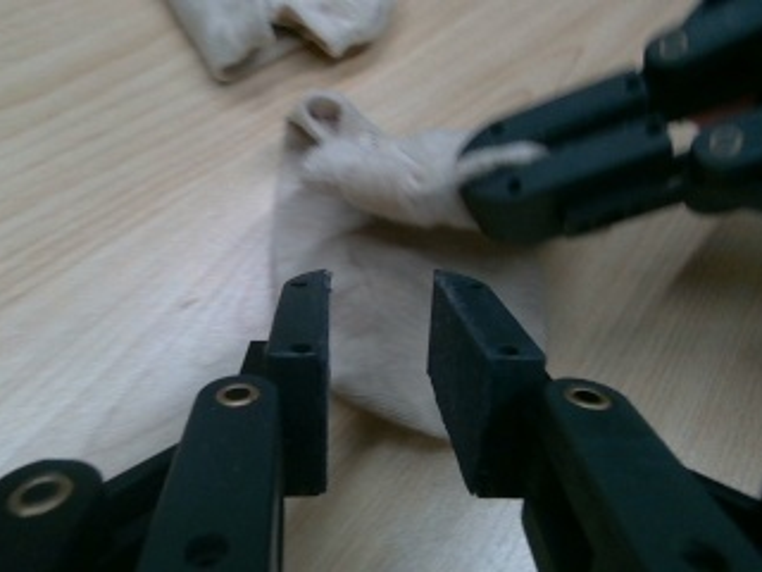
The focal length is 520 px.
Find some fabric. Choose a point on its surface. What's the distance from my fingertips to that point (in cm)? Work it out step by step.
Where the fingertips would meet: at (375, 320), depth ≈ 11.4 cm
Fabric: at (336, 232), depth ≈ 14.9 cm
Ahead = object depth − fingertip depth = 14.9 − 11.4 = 3.5 cm
Right of the fingertips ≈ -0.8 cm
Down from the fingertips ≈ -2.3 cm
Straight-line distance = √(ahead² + right² + down²) = √(3.5² + (-0.8)² + (-2.3)²) = 4.3 cm
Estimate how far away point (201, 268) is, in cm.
14.6
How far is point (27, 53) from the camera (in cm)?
18.3
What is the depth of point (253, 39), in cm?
17.3
